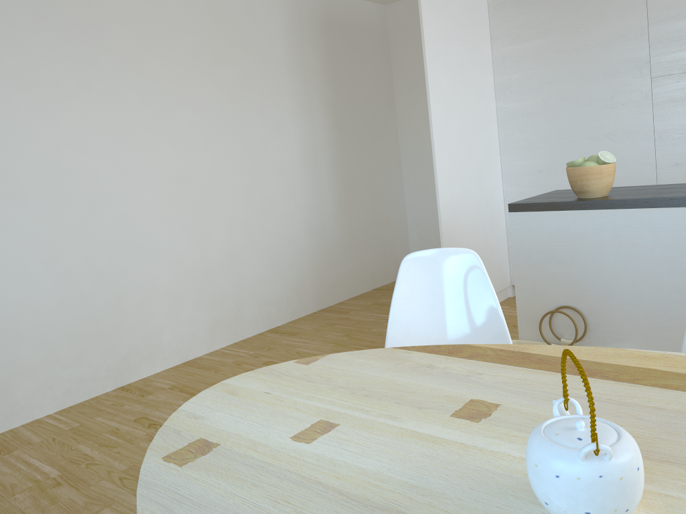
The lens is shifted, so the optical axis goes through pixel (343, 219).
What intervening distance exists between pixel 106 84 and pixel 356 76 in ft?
8.08

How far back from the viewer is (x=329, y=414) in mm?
1190

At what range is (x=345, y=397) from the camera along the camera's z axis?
4.16 ft

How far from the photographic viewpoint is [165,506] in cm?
92

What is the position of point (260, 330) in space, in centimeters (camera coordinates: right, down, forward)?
(-63, 84, 452)

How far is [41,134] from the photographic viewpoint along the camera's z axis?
3.32 m

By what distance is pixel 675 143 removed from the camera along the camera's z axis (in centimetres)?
386

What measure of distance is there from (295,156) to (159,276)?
5.08 ft

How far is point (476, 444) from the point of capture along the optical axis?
101 centimetres

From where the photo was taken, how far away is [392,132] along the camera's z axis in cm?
588

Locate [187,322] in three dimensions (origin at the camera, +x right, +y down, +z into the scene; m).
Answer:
(-1.06, 0.70, 4.02)

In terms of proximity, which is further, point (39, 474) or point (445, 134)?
point (445, 134)

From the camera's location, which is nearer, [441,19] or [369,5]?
[441,19]

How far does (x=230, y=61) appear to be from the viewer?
4354mm

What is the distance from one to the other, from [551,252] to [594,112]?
1941 millimetres

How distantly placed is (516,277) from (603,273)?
39 centimetres

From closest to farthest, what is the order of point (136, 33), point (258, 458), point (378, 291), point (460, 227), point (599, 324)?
point (258, 458) → point (599, 324) → point (136, 33) → point (460, 227) → point (378, 291)

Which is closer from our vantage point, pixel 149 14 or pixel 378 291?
pixel 149 14

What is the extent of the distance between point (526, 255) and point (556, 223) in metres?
0.21

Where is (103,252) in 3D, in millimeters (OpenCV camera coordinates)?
(-1448, 200, 3584)

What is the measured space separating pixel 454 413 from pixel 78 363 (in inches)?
116

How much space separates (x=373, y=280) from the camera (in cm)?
560

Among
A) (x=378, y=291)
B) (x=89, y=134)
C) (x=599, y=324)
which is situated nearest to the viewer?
(x=599, y=324)
